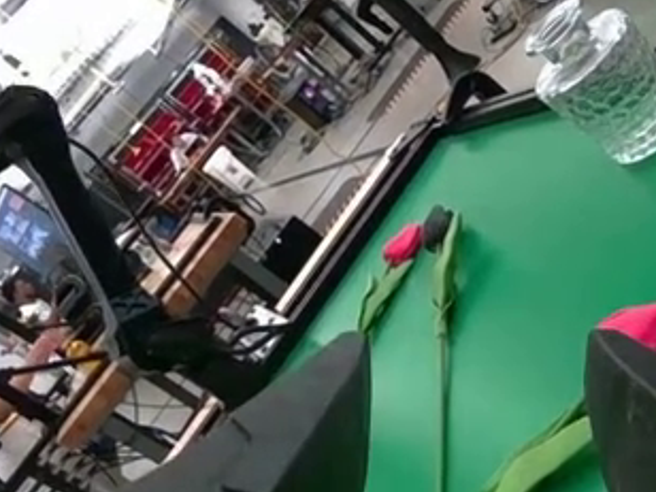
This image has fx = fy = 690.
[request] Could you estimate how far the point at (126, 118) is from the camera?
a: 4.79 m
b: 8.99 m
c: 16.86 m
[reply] a: 4.79 m
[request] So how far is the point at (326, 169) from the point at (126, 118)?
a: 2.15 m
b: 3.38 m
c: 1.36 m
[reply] c: 1.36 m
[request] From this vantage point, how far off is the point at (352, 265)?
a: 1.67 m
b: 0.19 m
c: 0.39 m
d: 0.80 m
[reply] d: 0.80 m
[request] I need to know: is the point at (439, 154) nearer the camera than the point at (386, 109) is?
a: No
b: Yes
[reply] b: Yes
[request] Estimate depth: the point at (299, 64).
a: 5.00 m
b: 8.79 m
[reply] a: 5.00 m
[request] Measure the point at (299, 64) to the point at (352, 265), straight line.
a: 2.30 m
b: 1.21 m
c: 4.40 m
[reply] c: 4.40 m
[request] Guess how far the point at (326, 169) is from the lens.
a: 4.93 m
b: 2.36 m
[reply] a: 4.93 m
